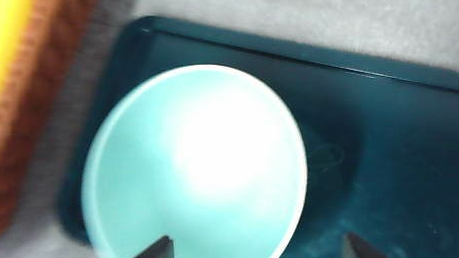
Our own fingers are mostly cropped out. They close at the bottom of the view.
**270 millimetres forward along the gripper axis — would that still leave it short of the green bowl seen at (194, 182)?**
no

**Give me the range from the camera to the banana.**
298 millimetres

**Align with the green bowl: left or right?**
left

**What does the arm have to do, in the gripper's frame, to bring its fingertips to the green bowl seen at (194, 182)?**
left 40 millimetres, then down 59 millimetres, then forward 159 millimetres

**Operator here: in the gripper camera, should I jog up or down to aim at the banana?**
up

